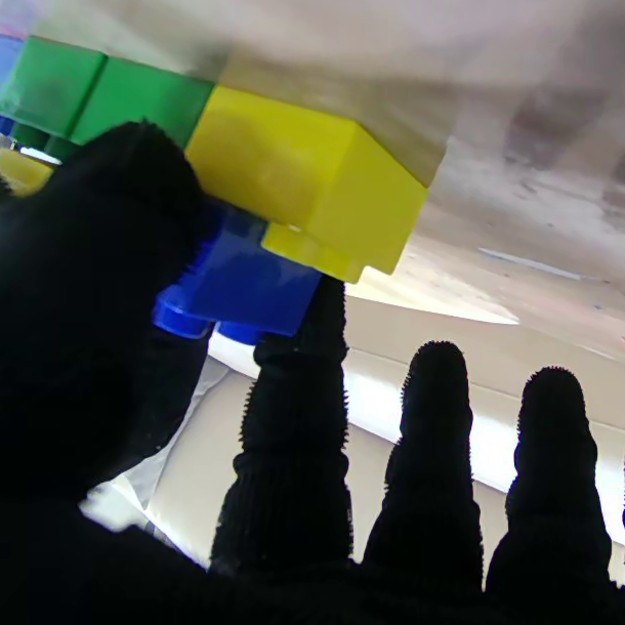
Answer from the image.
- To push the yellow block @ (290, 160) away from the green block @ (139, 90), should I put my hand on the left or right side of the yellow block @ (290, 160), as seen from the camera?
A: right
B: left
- B: left
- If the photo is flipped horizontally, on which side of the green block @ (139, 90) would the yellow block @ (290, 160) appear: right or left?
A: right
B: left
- B: left
